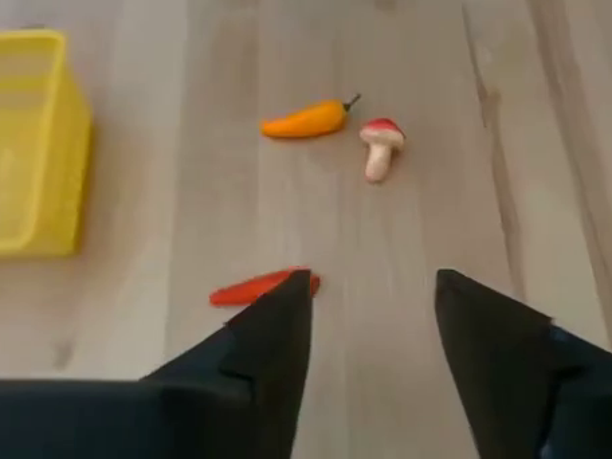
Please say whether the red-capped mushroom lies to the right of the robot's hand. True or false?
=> True.
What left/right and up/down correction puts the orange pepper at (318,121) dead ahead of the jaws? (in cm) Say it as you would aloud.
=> Two centimetres left, two centimetres up.
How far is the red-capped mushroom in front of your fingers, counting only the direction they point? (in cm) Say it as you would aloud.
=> Fifteen centimetres.
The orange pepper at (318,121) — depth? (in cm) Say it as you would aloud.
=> Twenty-six centimetres.
